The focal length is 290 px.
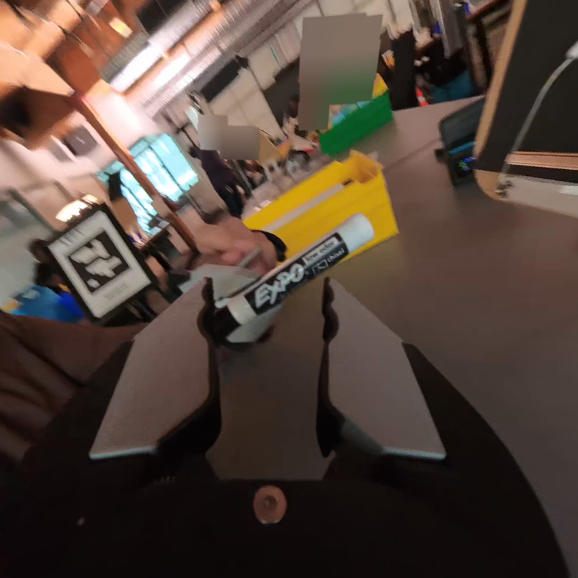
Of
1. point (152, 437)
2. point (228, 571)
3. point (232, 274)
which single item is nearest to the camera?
point (228, 571)

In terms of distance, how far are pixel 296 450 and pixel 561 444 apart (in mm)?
171

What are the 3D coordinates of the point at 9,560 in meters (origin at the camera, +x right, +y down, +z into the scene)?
(-0.045, 0.044, 0.040)

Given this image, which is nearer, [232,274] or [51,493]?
[51,493]

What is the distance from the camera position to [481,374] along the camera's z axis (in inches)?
8.57

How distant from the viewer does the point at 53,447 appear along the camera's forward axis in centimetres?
5.6

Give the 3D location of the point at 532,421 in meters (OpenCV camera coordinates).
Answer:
(0.144, 0.080, 0.180)

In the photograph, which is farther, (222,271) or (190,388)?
(222,271)

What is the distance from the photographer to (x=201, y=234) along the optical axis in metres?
0.245

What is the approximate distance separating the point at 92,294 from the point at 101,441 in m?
0.957

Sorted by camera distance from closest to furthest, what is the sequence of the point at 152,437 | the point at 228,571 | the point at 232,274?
1. the point at 228,571
2. the point at 152,437
3. the point at 232,274

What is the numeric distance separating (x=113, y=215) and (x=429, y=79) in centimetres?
427.4

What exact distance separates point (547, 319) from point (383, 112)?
116.9 cm

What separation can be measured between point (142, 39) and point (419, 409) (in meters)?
5.158

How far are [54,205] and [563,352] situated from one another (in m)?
5.927

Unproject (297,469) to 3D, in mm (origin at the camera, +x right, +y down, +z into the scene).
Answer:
(5, 147, 225)

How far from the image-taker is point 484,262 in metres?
0.310

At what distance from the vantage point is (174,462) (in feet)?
0.202

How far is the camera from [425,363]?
0.087 meters

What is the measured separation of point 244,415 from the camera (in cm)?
30.6

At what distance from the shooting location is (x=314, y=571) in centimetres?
4.0

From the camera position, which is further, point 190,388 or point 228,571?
point 190,388

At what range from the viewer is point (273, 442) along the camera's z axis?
0.258 m
